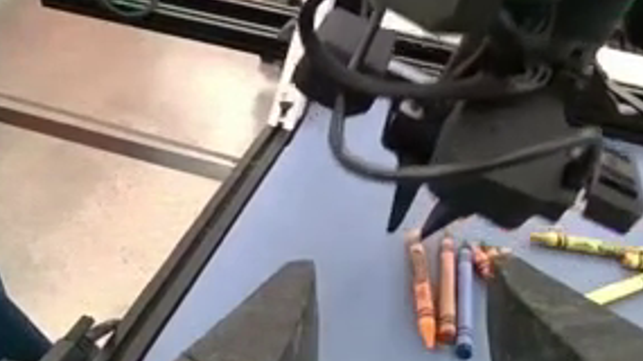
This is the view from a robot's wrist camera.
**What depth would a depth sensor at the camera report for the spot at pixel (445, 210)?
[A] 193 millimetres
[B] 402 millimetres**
B

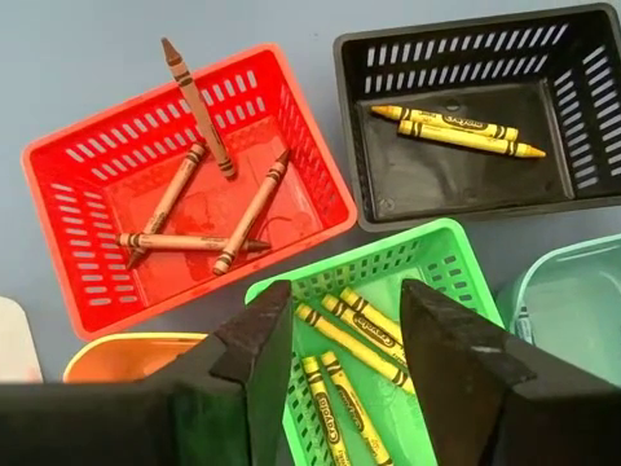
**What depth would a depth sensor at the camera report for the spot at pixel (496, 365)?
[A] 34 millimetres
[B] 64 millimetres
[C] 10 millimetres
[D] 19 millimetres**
B

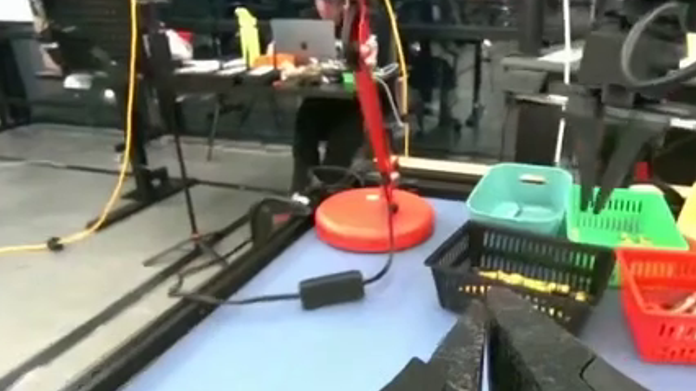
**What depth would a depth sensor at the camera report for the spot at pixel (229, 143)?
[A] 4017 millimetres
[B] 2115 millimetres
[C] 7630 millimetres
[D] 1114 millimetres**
A

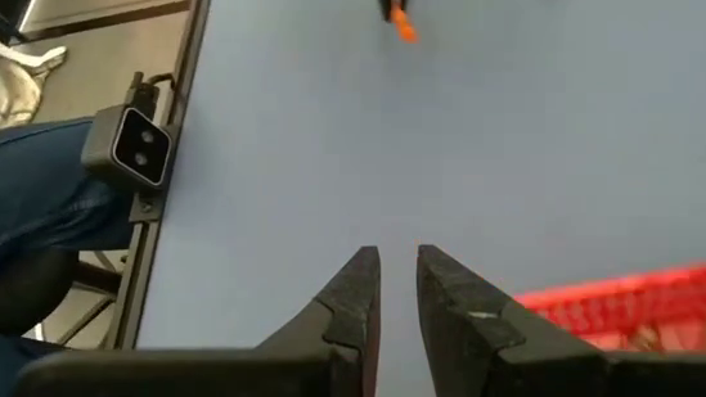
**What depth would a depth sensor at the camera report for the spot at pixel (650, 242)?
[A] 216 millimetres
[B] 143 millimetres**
A

